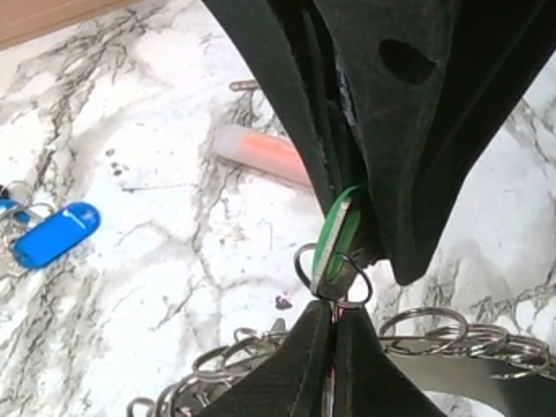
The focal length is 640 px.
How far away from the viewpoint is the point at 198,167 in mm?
394

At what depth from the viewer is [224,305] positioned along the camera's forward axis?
0.329 metres

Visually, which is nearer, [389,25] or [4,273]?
[389,25]

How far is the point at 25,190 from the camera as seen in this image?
1.285 feet

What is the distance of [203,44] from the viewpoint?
47.2cm

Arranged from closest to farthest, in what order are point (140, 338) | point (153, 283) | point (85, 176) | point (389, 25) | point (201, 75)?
point (389, 25) < point (140, 338) < point (153, 283) < point (85, 176) < point (201, 75)

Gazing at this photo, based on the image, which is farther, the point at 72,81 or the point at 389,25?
the point at 72,81

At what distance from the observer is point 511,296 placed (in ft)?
1.039

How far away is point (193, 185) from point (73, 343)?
0.112 metres

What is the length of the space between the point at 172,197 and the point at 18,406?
13.6cm

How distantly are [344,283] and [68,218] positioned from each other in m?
0.266

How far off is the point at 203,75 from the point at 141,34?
0.069 m

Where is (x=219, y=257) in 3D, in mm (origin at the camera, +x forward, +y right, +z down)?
(349, -31, 26)

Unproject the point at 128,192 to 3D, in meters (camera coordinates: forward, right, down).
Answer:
(0.385, -0.085, -0.009)

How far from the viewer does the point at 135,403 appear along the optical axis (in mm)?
296

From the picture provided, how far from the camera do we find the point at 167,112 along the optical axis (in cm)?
42.7

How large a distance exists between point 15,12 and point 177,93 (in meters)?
0.132

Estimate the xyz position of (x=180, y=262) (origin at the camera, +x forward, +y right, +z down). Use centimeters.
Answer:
(34.9, -5.1, 2.9)

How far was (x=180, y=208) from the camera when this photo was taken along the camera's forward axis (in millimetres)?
373

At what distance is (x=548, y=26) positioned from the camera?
120 millimetres

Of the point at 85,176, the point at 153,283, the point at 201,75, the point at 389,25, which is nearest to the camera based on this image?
the point at 389,25

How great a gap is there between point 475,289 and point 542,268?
0.132ft

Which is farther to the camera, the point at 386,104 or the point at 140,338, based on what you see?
the point at 140,338
